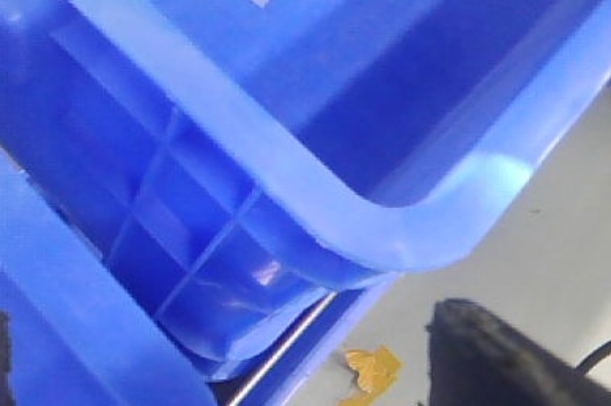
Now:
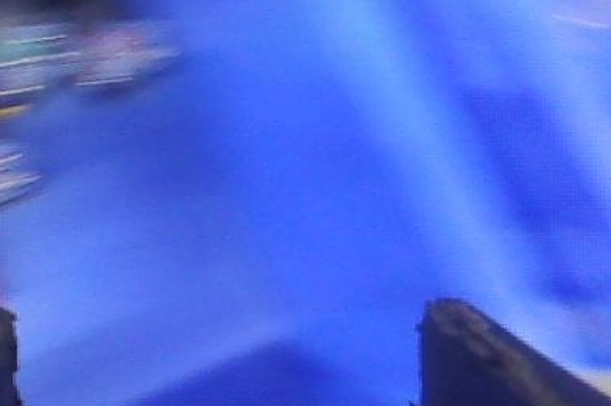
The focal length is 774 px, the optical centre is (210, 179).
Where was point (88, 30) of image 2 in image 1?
out of view
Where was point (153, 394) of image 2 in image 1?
out of view
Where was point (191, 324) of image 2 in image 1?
out of view
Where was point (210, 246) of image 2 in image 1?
out of view
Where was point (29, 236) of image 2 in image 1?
out of view
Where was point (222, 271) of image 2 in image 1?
out of view
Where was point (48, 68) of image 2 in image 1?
out of view
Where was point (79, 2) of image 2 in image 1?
out of view
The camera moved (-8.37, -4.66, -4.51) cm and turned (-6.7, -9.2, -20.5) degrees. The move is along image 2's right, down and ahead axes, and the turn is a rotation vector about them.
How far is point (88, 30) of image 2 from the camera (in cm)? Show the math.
In image 1: out of view, so can't triangulate
Estimated depth ≈ 34.0 cm
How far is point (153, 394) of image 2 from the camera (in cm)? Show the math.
In image 1: out of view, so can't triangulate
Estimated depth ≈ 34.3 cm
